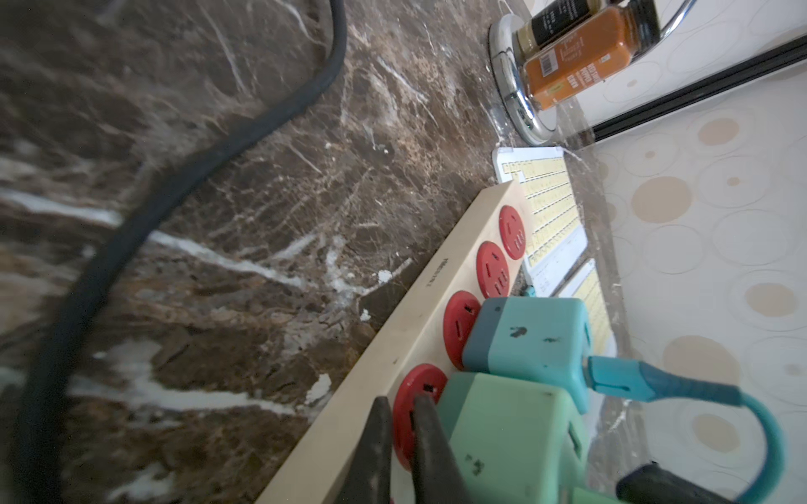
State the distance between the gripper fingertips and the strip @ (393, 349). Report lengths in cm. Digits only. 2.6
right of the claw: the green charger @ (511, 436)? Yep.
